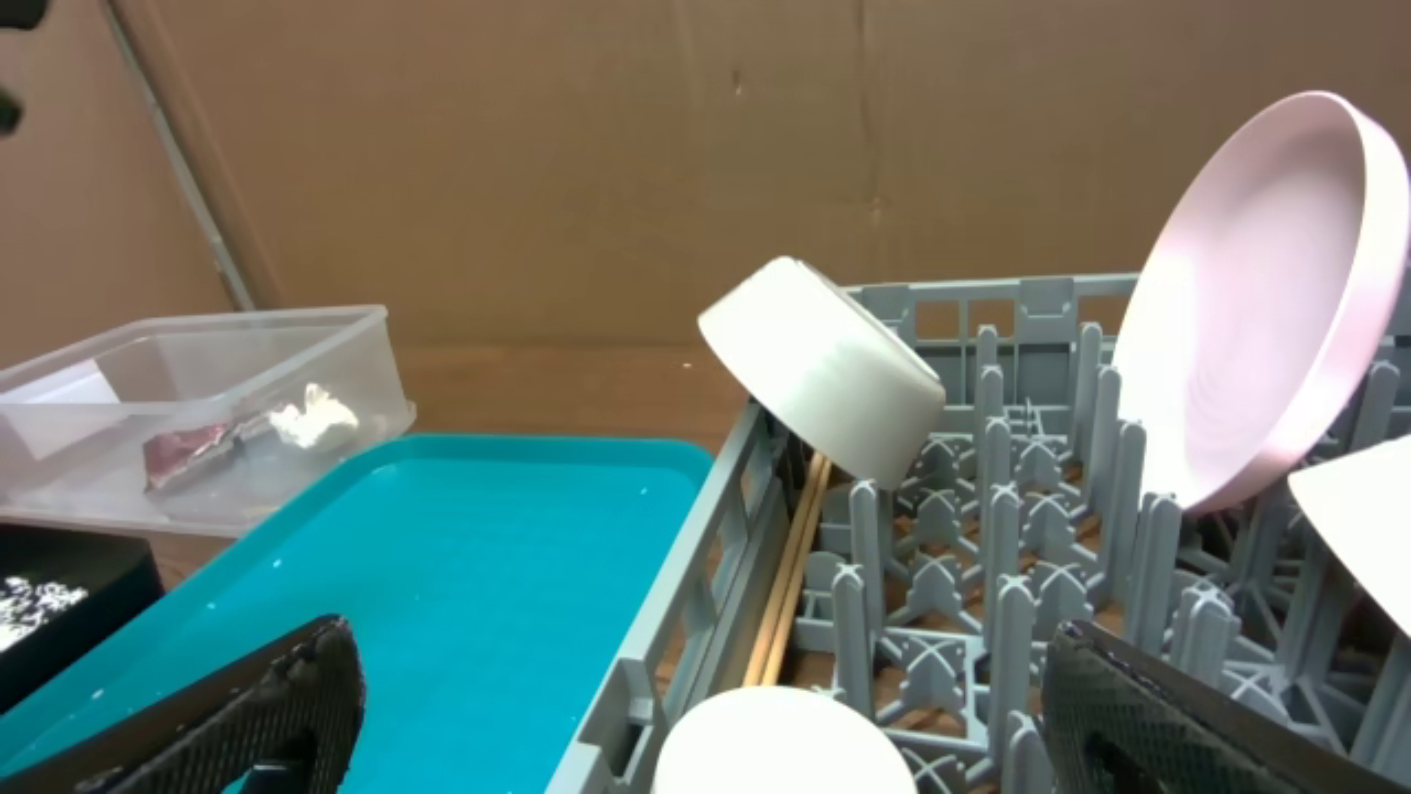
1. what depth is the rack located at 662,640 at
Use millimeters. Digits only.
226
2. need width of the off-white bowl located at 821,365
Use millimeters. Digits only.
58
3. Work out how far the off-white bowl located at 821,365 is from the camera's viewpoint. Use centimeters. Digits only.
27
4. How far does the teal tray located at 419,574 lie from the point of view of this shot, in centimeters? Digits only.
43
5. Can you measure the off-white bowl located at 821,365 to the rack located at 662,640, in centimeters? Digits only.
12
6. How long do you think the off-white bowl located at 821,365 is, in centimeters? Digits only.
10
